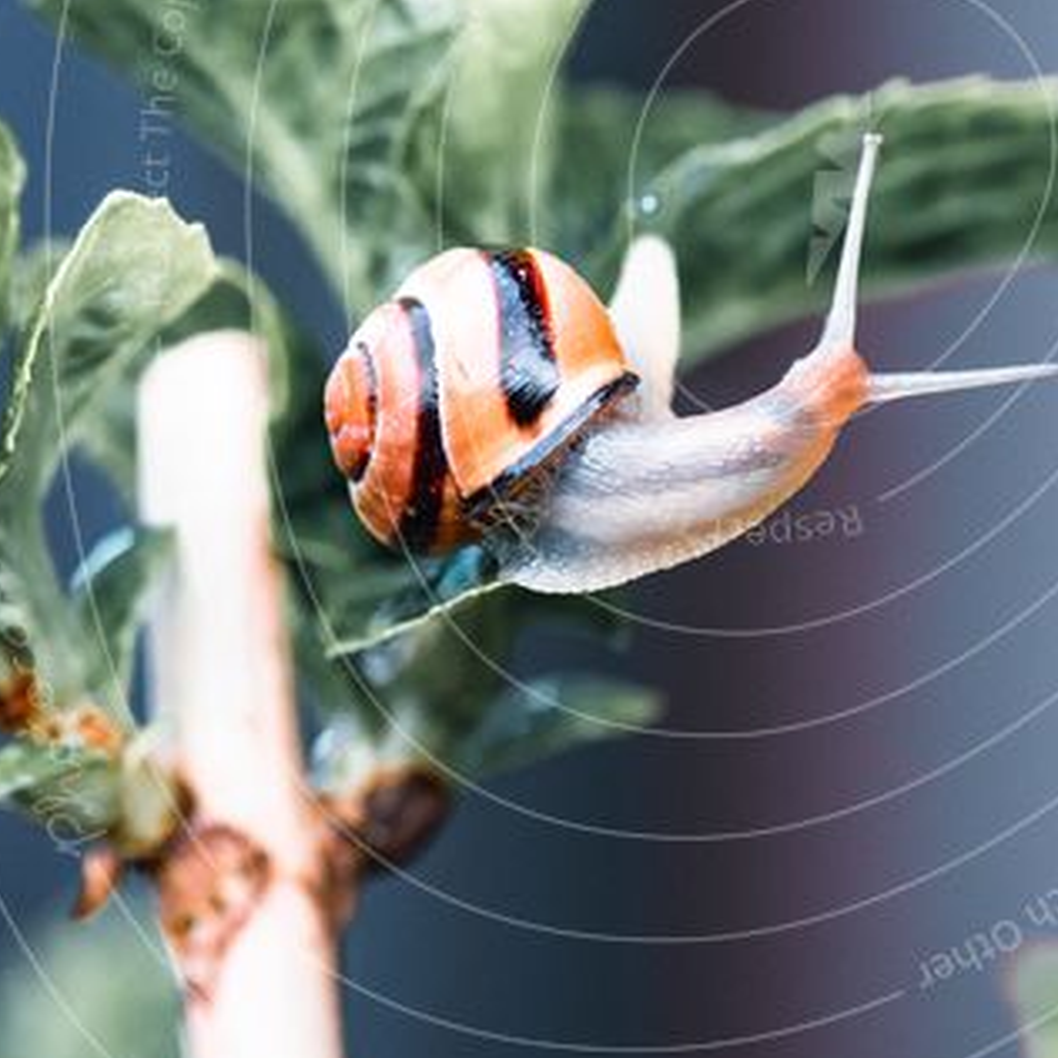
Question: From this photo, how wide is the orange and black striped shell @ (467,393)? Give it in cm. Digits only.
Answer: 1.8

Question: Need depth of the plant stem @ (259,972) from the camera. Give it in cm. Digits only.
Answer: 27.2

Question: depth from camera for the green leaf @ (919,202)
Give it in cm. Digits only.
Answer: 27.7

